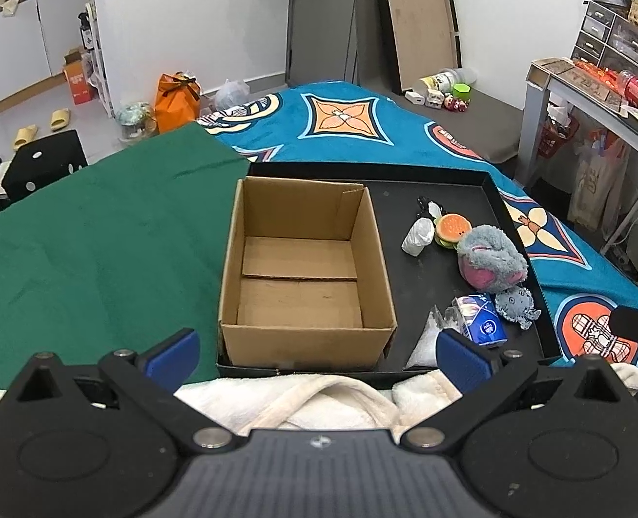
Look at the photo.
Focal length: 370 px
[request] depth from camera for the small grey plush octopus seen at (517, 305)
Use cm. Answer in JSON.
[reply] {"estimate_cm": 41.4}
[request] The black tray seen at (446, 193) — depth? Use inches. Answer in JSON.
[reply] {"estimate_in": 22.1}
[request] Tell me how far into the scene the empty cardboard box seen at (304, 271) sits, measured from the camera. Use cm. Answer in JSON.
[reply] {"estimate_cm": 43.4}
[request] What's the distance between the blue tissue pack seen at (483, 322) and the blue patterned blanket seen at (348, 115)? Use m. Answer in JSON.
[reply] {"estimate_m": 0.512}
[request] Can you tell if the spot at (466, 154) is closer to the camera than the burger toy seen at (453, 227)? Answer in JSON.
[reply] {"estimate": false}
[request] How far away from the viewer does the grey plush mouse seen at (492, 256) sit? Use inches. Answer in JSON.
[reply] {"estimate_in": 16.1}
